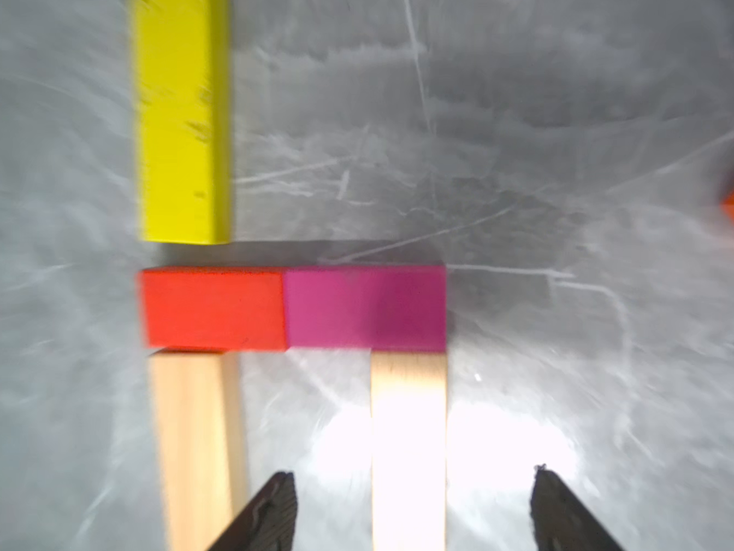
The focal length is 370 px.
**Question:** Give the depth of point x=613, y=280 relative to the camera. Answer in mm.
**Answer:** 131 millimetres.

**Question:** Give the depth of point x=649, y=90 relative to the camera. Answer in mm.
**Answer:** 123 millimetres.

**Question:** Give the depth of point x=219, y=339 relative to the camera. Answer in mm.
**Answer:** 148 millimetres.

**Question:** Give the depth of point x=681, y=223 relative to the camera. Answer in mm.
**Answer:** 125 millimetres.

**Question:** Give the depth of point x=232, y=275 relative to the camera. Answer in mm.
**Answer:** 143 millimetres.

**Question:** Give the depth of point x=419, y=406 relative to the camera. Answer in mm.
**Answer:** 138 millimetres.

